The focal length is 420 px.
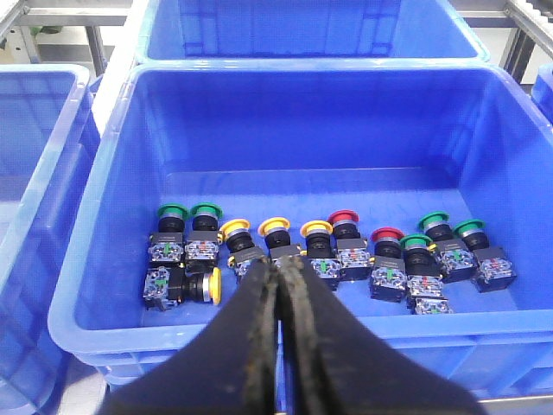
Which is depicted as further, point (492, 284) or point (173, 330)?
point (492, 284)

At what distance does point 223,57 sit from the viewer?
2.640 ft

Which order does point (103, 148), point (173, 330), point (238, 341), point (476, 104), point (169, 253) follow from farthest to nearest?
point (476, 104) → point (169, 253) → point (103, 148) → point (173, 330) → point (238, 341)

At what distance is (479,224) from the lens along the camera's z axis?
49.7 cm

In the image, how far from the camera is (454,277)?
468mm

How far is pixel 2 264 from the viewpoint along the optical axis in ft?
0.957

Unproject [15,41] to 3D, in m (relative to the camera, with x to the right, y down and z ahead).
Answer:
(-0.628, -0.354, 1.026)

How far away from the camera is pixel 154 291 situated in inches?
16.76

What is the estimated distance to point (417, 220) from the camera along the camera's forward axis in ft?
1.765

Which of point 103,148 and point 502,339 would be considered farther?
point 103,148

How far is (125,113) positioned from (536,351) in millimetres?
400

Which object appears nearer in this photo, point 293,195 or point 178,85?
point 178,85

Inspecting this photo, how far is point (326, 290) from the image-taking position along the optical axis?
0.094 m

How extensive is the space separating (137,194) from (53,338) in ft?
0.658

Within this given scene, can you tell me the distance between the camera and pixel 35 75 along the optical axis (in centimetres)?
45.9

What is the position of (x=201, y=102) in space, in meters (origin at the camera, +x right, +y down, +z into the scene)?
(-0.089, -0.101, 0.498)

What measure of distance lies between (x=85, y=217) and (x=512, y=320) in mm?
308

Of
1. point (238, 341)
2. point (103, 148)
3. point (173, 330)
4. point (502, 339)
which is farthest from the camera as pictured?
point (103, 148)

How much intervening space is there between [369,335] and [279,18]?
0.763 m

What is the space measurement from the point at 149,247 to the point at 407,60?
362 mm

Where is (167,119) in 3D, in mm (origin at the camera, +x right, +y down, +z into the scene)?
(-133, -82, 512)

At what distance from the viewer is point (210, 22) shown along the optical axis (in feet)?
2.488

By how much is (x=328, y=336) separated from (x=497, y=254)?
459 millimetres
